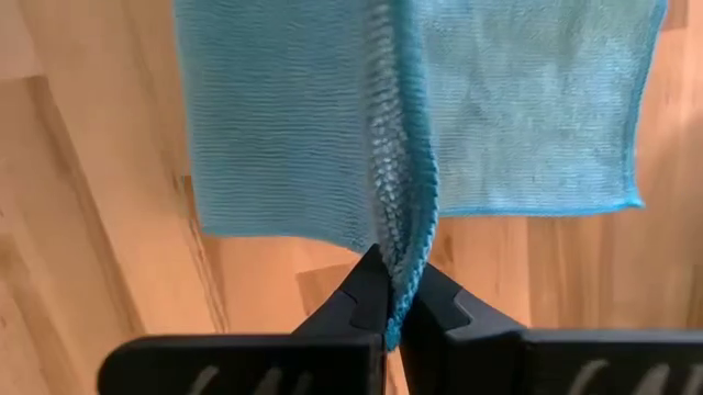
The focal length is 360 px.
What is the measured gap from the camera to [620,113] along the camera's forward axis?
0.183 metres

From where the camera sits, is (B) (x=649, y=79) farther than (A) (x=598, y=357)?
Yes

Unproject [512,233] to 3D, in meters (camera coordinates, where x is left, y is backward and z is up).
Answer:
(-0.089, -0.200, -0.019)

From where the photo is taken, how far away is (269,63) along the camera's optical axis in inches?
6.05

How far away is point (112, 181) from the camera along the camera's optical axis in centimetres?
17.4

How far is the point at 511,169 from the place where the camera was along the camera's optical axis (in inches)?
7.33

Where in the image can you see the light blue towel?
(285, 120)

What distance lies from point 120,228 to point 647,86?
0.932ft

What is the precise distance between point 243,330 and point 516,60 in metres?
0.202

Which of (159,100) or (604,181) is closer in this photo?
(159,100)

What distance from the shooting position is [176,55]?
0.532ft

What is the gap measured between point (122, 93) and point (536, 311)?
25.2 cm

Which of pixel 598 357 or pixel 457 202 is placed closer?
pixel 598 357

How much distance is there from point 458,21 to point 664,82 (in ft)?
0.391

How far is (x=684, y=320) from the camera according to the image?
0.225 meters

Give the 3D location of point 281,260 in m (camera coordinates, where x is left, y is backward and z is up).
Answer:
(0.039, -0.191, -0.033)

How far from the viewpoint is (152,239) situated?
0.183 m

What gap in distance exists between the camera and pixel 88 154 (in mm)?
170
